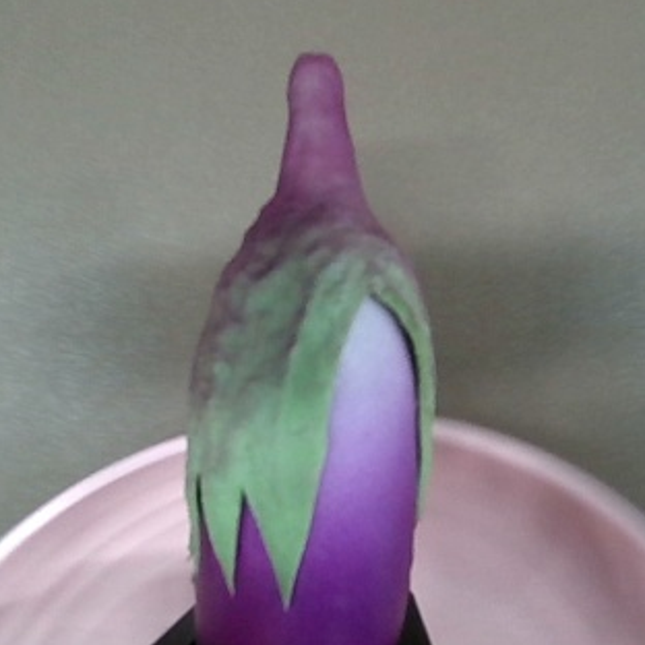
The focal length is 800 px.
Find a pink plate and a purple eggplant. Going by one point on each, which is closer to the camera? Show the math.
Pink plate: at (546, 586), depth ~ 19.4 cm
Purple eggplant: at (313, 373), depth ~ 9.8 cm
Compare the depths: 9.8 < 19.4
Answer: purple eggplant
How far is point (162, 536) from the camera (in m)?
0.187
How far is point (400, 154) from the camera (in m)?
0.196
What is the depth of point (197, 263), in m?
0.192
